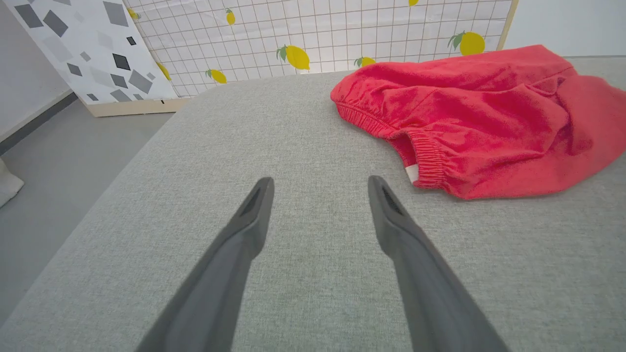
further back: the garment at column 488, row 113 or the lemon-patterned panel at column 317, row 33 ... the lemon-patterned panel
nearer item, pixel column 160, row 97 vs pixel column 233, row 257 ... pixel column 233, row 257
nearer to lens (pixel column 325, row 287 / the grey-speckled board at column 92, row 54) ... pixel column 325, row 287
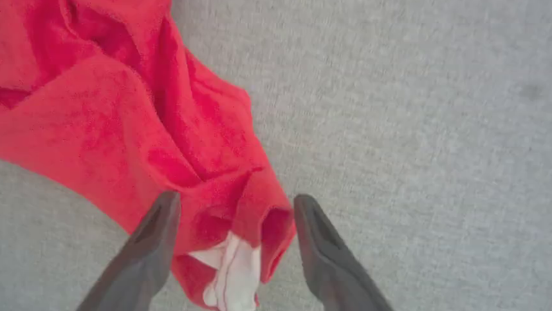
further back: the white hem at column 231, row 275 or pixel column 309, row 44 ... pixel column 309, row 44
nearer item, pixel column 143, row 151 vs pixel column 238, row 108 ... pixel column 143, row 151
